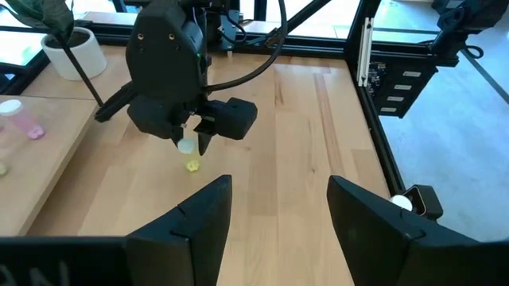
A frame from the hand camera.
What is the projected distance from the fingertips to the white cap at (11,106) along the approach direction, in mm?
253
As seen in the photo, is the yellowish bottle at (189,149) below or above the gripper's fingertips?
above
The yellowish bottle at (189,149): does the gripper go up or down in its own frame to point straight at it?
down
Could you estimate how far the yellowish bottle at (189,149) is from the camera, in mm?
393
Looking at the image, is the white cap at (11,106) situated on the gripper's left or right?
left
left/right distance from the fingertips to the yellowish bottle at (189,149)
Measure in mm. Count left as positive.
114
